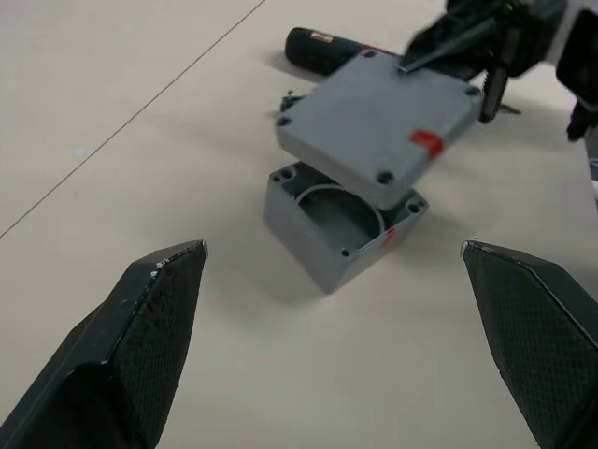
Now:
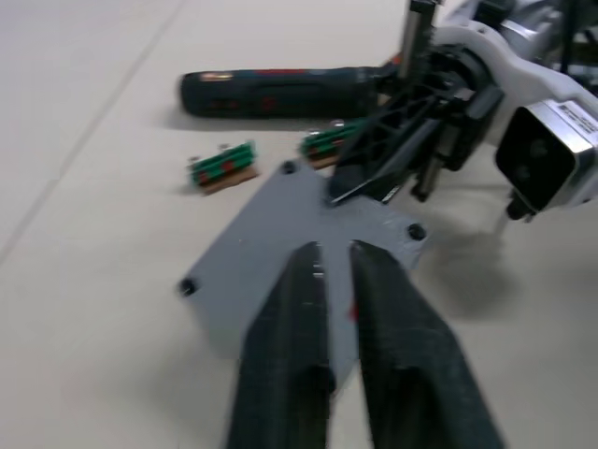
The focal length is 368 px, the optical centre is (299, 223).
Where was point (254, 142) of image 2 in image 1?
hidden
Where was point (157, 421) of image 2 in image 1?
[226, 254]
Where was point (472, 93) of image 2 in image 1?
moved
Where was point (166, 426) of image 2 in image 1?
[232, 259]
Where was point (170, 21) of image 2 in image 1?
out of view
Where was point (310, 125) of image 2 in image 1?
hidden
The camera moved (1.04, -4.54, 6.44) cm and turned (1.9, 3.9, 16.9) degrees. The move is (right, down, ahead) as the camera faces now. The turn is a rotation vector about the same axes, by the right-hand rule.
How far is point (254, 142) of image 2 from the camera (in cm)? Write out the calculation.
Match in image 1: hidden, so can't triangulate
Depth ≈ 26.8 cm
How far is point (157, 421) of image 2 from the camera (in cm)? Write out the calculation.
Match in image 1: (226, 254)
Lens distortion: small
Corrected for the turn = (226, 254) rotated by (-1.9, -3.9, -16.9) degrees = (214, 291)
Parallax in y = 291 - 421 = -130 px
Pixels from centre = 291 - 223 = 68 px
Depth = (focal length * move down - pixels from centre * move ahead) / parallax = (368 * (-4.54) - 68 * 6.44) / (-130) = (-1670.72 - 437.92) / (-130) = -2108.64 / (-130) = 16.2 cm
